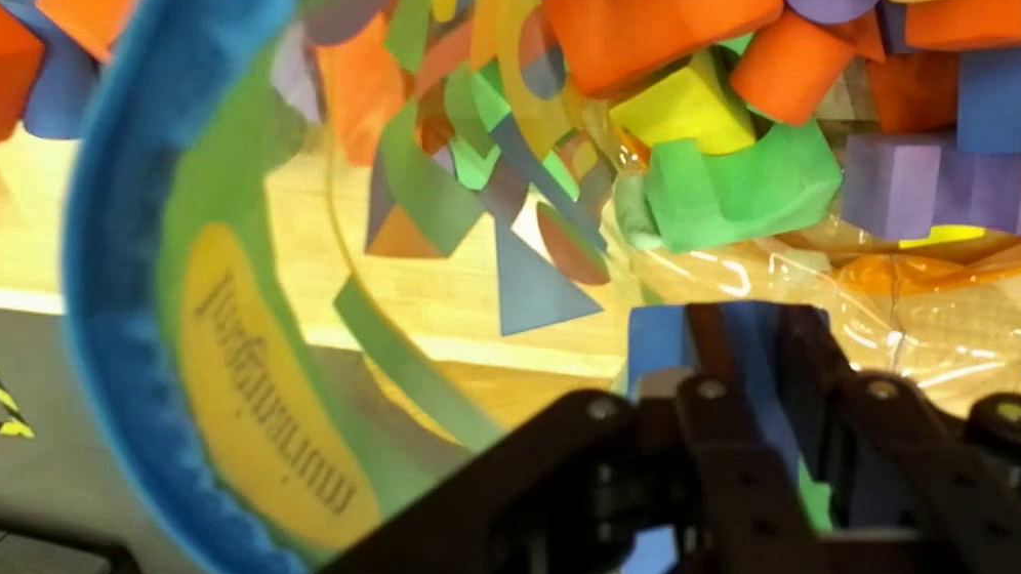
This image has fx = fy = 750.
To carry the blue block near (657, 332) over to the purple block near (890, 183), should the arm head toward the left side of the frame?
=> No
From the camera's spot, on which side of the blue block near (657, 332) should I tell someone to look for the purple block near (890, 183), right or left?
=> Right
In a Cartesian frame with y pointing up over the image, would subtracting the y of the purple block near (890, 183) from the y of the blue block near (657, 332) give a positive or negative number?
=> Negative
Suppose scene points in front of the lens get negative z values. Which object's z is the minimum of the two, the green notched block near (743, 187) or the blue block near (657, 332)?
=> The green notched block
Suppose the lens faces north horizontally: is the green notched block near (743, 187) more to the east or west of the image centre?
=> East
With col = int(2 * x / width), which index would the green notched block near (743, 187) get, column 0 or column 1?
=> Column 1
